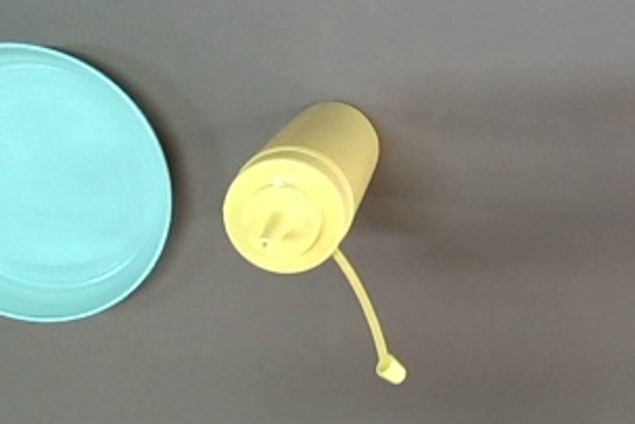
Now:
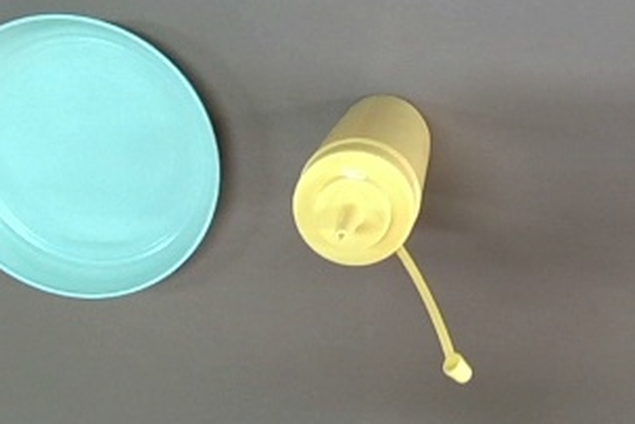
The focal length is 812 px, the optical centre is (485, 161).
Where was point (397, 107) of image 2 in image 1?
[341, 113]
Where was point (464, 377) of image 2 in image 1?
[398, 377]
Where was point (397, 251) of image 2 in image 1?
[333, 256]
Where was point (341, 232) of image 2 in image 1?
[265, 241]
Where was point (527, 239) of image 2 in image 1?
[483, 235]
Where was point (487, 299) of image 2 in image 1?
[449, 298]
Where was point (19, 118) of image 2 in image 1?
out of view
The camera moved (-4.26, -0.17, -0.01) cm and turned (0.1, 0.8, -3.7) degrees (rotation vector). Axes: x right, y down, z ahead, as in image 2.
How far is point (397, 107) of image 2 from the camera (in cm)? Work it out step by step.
Same point in image 1: (341, 113)
Lens distortion: small
Corrected for the turn = (341, 113) rotated by (-0.1, -0.8, 3.7) degrees = (333, 105)
Parallax in x = 333 - 397 = -64 px
Pixels from centre = 333 - 485 = -152 px
Depth = (focal length · move right - pixels from centre · move ahead) / parallax = (812 · (-4.26) - (-152) · (-0.01)) / (-64) = (-3459.12 - 1.52) / (-64) = -3460.64 / (-64) = 54.1 cm
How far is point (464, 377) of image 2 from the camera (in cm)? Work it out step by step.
Same point in image 1: (398, 377)
Lens distortion: small
Corrected for the turn = (398, 377) rotated by (-0.1, -0.8, 3.7) degrees = (373, 372)
Parallax in x = 373 - 464 = -91 px
Pixels from centre = 373 - 485 = -112 px
Depth = (focal length · move right - pixels from centre · move ahead) / parallax = (812 · (-4.26) - (-112) · (-0.01)) / (-91) = (-3459.12 - 1.12) / (-91) = -3460.24 / (-91) = 38.0 cm
